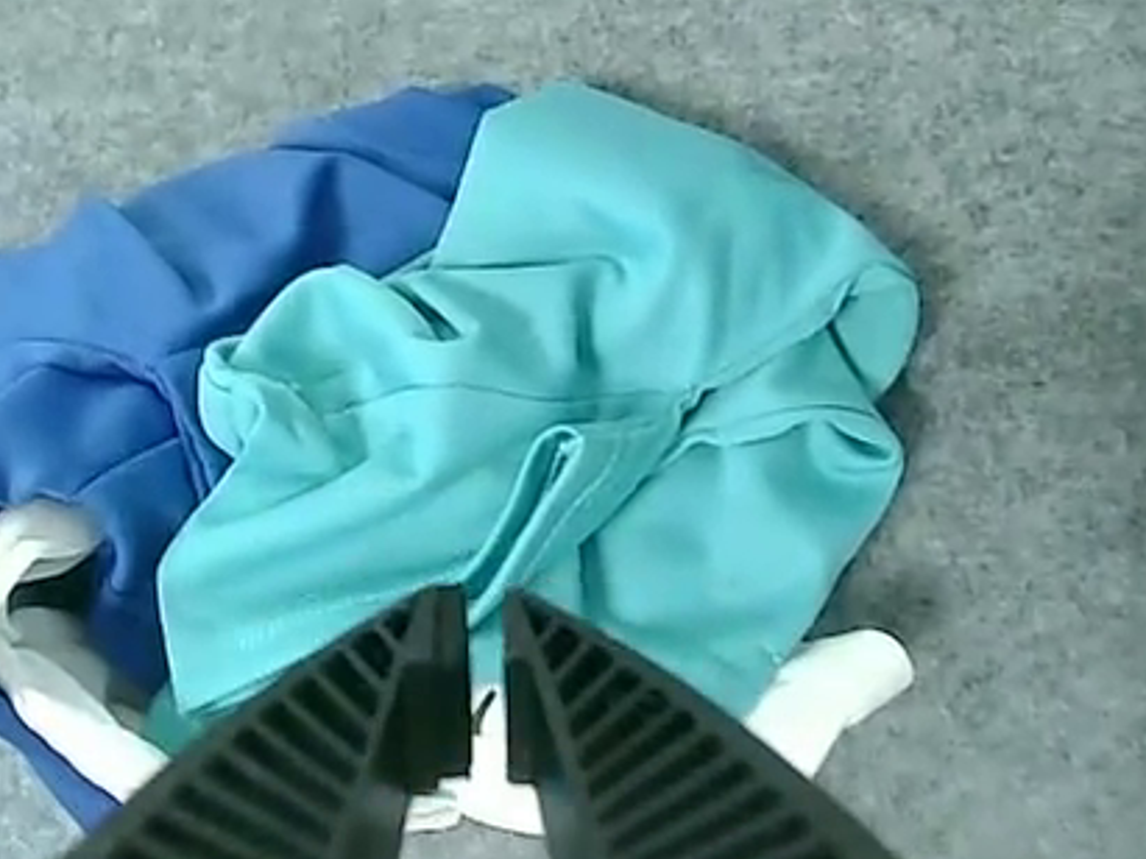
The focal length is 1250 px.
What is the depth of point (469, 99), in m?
0.364
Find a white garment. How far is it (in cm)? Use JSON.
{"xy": [835, 681], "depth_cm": 27.1}
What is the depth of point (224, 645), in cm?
27.5
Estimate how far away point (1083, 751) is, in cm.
29.2
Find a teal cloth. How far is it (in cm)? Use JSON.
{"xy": [598, 405], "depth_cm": 28.6}
